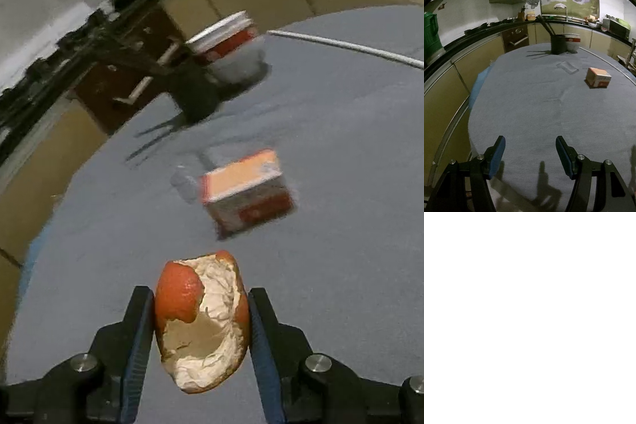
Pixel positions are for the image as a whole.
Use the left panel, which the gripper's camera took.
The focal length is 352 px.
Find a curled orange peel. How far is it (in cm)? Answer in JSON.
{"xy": [203, 330], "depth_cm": 10.4}
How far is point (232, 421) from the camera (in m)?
0.228
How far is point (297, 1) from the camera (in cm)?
128.2
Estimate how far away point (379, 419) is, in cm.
6.2
